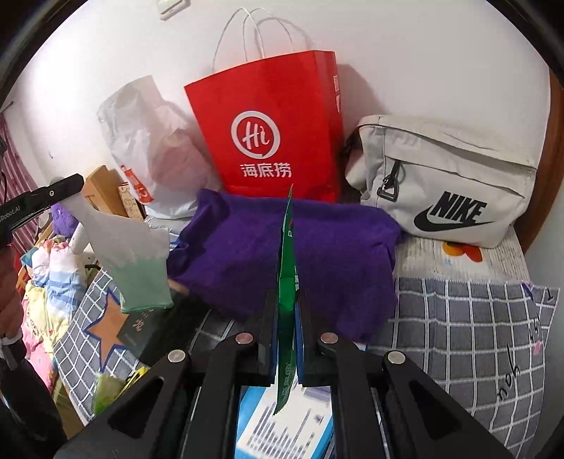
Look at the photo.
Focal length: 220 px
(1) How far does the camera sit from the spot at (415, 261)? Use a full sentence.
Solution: The depth of the spot at (415, 261) is 28.6 centimetres.
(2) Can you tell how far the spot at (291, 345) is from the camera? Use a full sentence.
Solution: The depth at the spot at (291, 345) is 10.3 centimetres.
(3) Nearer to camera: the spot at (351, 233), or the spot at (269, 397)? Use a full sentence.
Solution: The nearer to the camera, of the spot at (351, 233) and the spot at (269, 397), is the spot at (269, 397).
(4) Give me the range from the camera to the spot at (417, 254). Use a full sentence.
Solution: From the viewpoint of this photo, the spot at (417, 254) is 29.3 centimetres away.
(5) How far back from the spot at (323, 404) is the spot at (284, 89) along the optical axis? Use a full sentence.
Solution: The difference in camera distance, the spot at (284, 89) minus the spot at (323, 404), is 9.8 centimetres.
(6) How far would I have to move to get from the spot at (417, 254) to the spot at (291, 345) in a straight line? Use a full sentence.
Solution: The real-world distance between the spot at (417, 254) and the spot at (291, 345) is approximately 27.7 centimetres.
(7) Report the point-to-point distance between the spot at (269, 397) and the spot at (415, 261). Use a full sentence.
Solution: distance from the spot at (269, 397) to the spot at (415, 261) is roughly 26.8 centimetres
